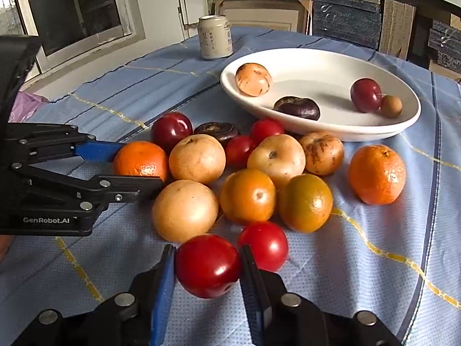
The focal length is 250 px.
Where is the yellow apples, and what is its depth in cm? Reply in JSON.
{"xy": [184, 210], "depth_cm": 16.1}
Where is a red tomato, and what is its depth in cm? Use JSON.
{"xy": [208, 266], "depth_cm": 10.4}
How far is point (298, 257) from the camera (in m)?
0.15
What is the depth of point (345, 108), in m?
0.27
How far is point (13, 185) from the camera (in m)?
0.11
